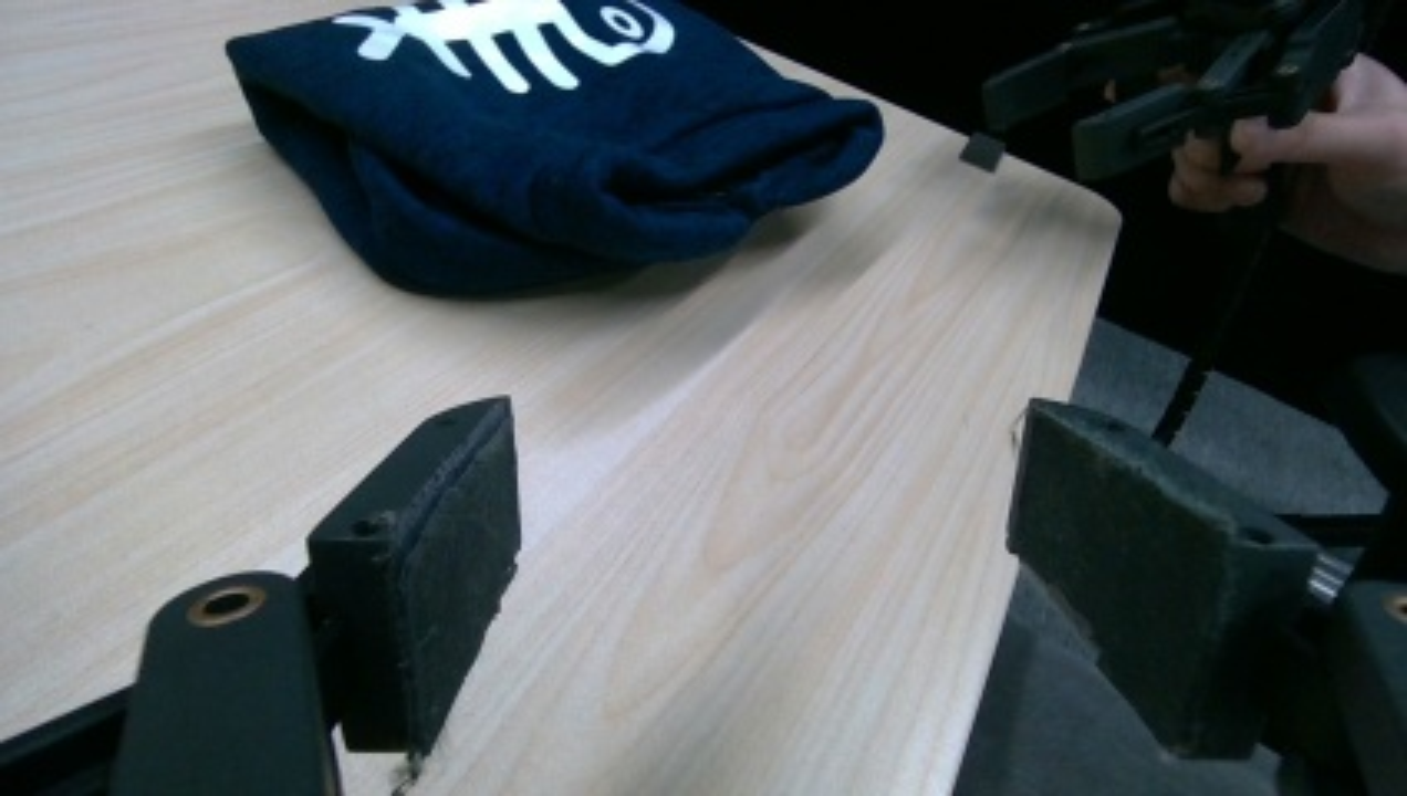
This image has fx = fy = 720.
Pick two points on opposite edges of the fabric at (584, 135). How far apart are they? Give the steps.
Physical span ≈ 21.4 cm
Edges: (288, 165), (873, 106)
Span in the image = sqrt((873 - 288)^2 + (165 - 106)^2) = 588 px
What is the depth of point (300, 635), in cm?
5.9
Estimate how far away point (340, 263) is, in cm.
22.9
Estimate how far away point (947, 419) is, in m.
0.238
